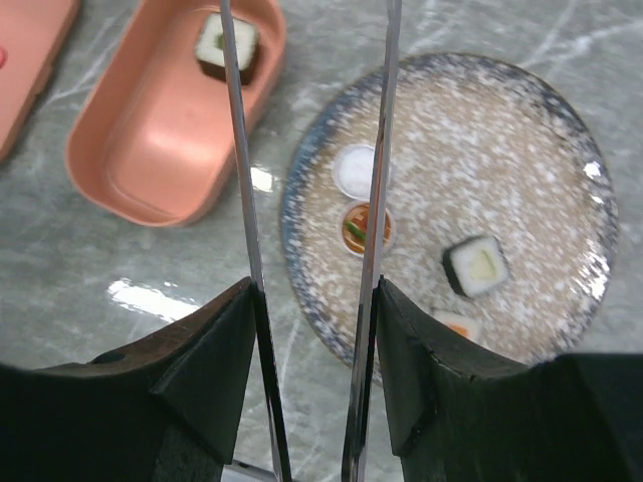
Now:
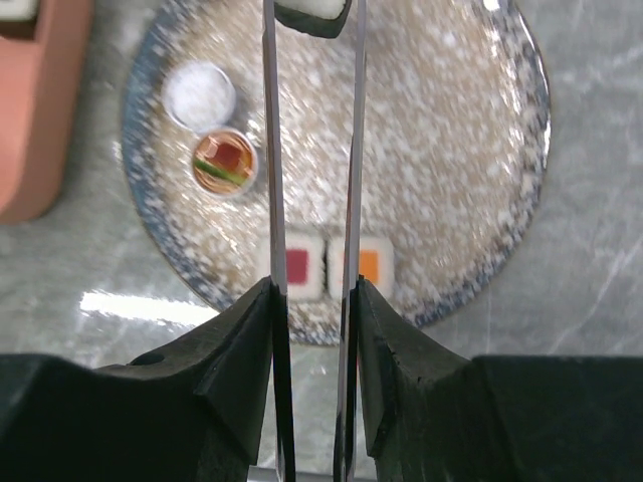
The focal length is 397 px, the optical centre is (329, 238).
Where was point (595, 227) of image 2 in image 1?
[621, 347]
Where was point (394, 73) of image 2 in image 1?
[503, 191]
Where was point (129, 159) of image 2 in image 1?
[285, 202]
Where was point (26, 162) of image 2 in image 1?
[212, 186]
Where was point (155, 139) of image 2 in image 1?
[306, 189]
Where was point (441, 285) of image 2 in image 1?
hidden
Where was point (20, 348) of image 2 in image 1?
[133, 334]
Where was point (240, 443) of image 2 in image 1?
on the gripper
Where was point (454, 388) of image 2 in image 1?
on the gripper
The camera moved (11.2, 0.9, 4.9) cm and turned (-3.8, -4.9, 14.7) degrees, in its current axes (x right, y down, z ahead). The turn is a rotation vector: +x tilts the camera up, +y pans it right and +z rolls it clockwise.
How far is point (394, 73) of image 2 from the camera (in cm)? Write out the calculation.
In image 1: (503, 191)
Lens distortion: small
Corrected for the turn = (503, 191) rotated by (3.8, 4.9, -14.7) degrees = (525, 112)
Disparity in x = 525 - 394 = 131 px
Pixels from centre = 525 - 329 = 196 px
Depth = (focal length * move right - pixels from centre * move ahead) / disparity = (397 * 11.2 - 196 * 4.9) / 131 = (4446.4 - 960.4) / 131 = 3486 / 131 = 26.6 cm
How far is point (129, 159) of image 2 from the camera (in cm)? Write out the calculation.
In image 1: (285, 202)
Lens distortion: small
Corrected for the turn = (285, 202) rotated by (3.8, 4.9, -14.7) degrees = (308, 184)
Disparity in x = 308 - 129 = 179 px
Pixels from centre = 308 - 329 = -21 px
Depth = (focal length * move right - pixels from centre * move ahead) / disparity = (397 * 11.2 - (-21) * 4.9) / 179 = (4446.4 - (-102.9)) / 179 = 4549.3 / 179 = 25.4 cm
